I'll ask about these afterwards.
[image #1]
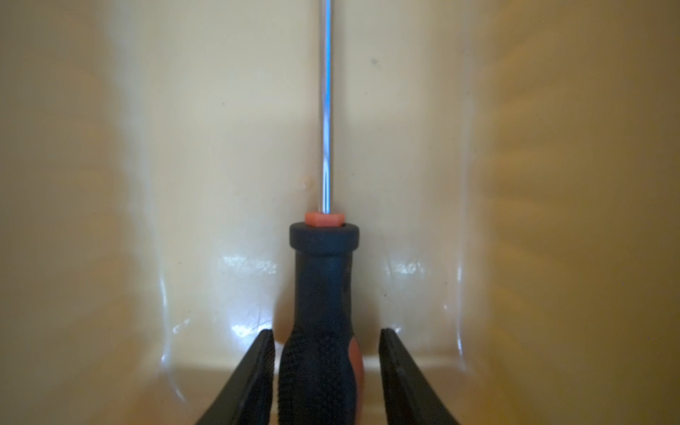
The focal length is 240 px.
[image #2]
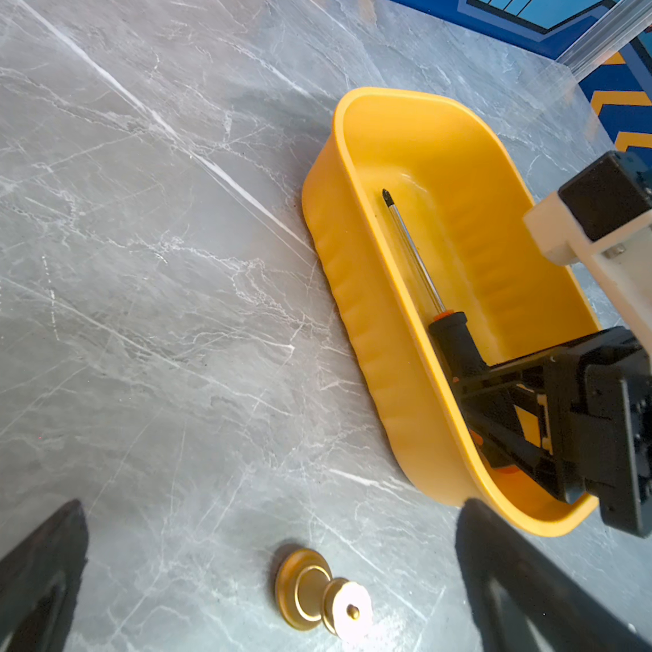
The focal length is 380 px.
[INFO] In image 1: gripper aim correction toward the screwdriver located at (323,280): 0 cm to the left, then 3 cm up
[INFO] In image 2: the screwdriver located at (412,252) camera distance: 29 cm
